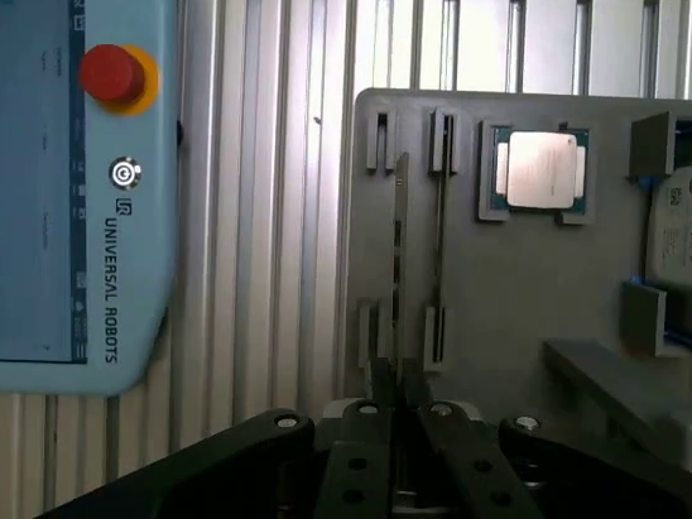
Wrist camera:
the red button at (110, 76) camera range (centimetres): 24
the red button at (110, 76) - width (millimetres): 30
